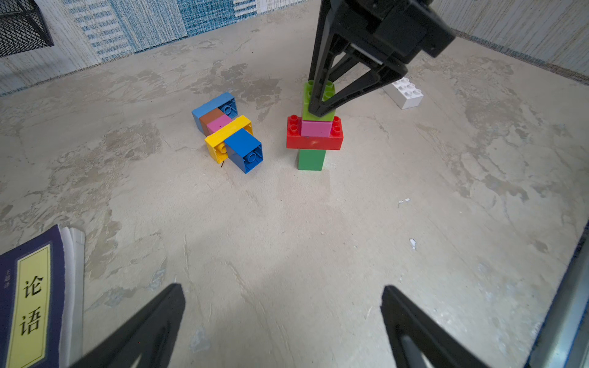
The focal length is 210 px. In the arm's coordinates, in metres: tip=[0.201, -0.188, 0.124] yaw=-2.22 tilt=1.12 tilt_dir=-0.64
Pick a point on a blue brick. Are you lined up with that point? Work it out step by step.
Blue brick: at (244, 147)
Spot straight below the gripper: (286, 319)
Error right in the picture ≈ -0.049 m
Error up in the picture ≈ 0.161 m
Picture right, in the arm's axes = (cos(yaw), sin(yaw)) = (cos(-2.22), sin(-2.22)) = (-0.605, -0.797)
Picture up, in the arm's axes = (-sin(yaw), cos(yaw)) = (0.797, -0.605)
Move = error right × picture right + error up × picture up = -0.049 × (-0.605, -0.797) + 0.161 × (0.797, -0.605) = (0.158, -0.058) m
Goal = tip + move = (0.201, -0.188) + (0.158, -0.058) = (0.359, -0.246) m
Length of the move = √(0.158² + (-0.058)²) = 0.168 m
Lined up (within 0.02 m)? 0.168 ≥ 0.02, so no
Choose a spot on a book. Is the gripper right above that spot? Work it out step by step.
Book: at (41, 267)
Spot straight below the gripper: (286, 319)
Error right in the picture ≈ -0.223 m
Error up in the picture ≈ 0.036 m
Picture right, in the arm's axes = (cos(yaw), sin(yaw)) = (cos(-2.22), sin(-2.22)) = (-0.605, -0.797)
Picture up, in the arm's axes = (-sin(yaw), cos(yaw)) = (0.797, -0.605)
Move = error right × picture right + error up × picture up = -0.223 × (-0.605, -0.797) + 0.036 × (0.797, -0.605) = (0.164, 0.156) m
Goal = tip + move = (0.201, -0.188) + (0.164, 0.156) = (0.365, -0.032) m
Length of the move = √(0.164² + 0.156²) = 0.226 m
Lined up (within 0.02 m)? 0.226 ≥ 0.02, so no
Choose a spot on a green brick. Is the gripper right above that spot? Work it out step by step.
Green brick: at (311, 157)
Spot straight below the gripper: (286, 319)
Error right in the picture ≈ 0.032 m
Error up in the picture ≈ 0.153 m
Picture right, in the arm's axes = (cos(yaw), sin(yaw)) = (cos(-2.22), sin(-2.22)) = (-0.605, -0.797)
Picture up, in the arm's axes = (-sin(yaw), cos(yaw)) = (0.797, -0.605)
Move = error right × picture right + error up × picture up = 0.032 × (-0.605, -0.797) + 0.153 × (0.797, -0.605) = (0.103, -0.118) m
Goal = tip + move = (0.201, -0.188) + (0.103, -0.118) = (0.304, -0.306) m
Length of the move = √(0.103² + (-0.118)²) = 0.157 m
Lined up (within 0.02 m)? 0.157 ≥ 0.02, so no
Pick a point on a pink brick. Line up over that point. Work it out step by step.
Pink brick: at (311, 128)
Spot straight below the gripper: (286, 319)
Error right in the picture ≈ 0.028 m
Error up in the picture ≈ 0.153 m
Picture right, in the arm's axes = (cos(yaw), sin(yaw)) = (cos(-2.22), sin(-2.22)) = (-0.605, -0.797)
Picture up, in the arm's axes = (-sin(yaw), cos(yaw)) = (0.797, -0.605)
Move = error right × picture right + error up × picture up = 0.028 × (-0.605, -0.797) + 0.153 × (0.797, -0.605) = (0.105, -0.115) m
Goal = tip + move = (0.201, -0.188) + (0.105, -0.115) = (0.306, -0.303) m
Length of the move = √(0.105² + (-0.115)²) = 0.156 m
Lined up to begin with (within 0.02 m)? 0.156 ≥ 0.02, so no
